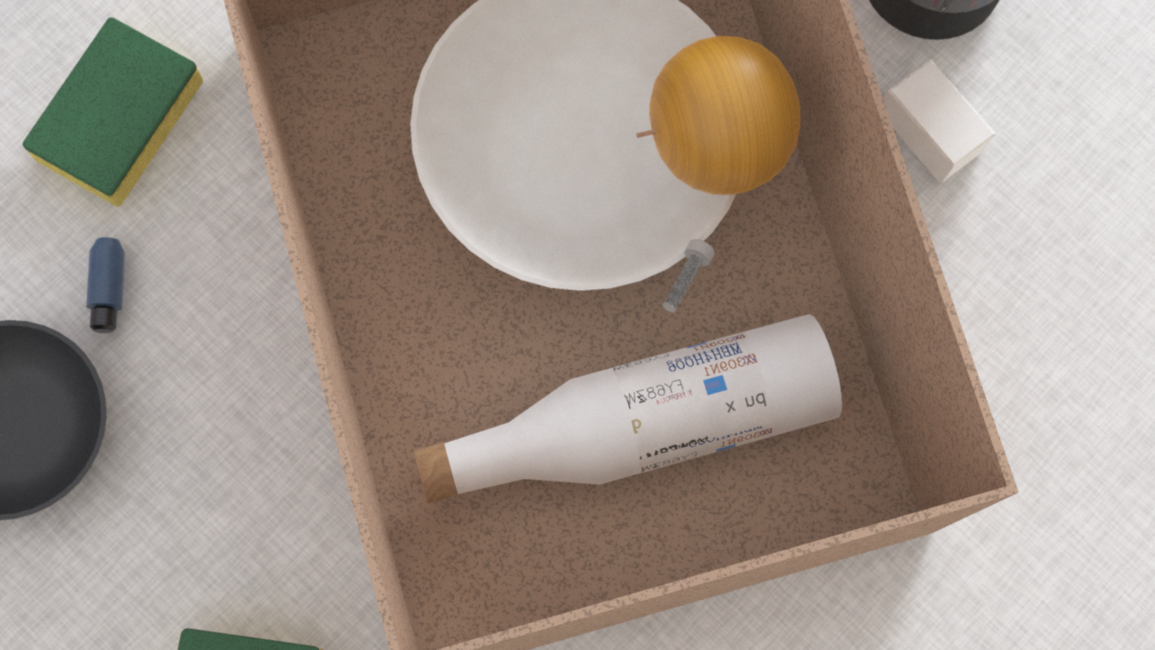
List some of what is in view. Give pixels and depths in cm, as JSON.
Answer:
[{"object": "sponge", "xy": [114, 111], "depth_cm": 96.3}, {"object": "bowl", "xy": [558, 139], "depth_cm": 98.9}]

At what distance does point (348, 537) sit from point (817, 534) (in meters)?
0.26

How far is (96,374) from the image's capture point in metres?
0.93

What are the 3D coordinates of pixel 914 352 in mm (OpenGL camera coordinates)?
(176, -14, -873)

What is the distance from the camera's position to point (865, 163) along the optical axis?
871 millimetres

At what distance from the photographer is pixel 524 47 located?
0.98 m

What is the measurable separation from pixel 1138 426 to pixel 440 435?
1.317 ft

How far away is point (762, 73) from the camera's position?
862mm

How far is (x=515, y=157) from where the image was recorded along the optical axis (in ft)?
3.23

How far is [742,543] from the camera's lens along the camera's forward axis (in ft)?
3.09

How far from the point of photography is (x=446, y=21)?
1.01 meters

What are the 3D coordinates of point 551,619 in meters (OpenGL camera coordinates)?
(-0.012, -0.134, -0.762)

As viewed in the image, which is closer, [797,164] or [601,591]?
[601,591]

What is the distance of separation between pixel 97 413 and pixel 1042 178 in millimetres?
564

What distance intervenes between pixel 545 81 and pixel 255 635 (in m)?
0.36

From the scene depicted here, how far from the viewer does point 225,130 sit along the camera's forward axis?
0.99 meters
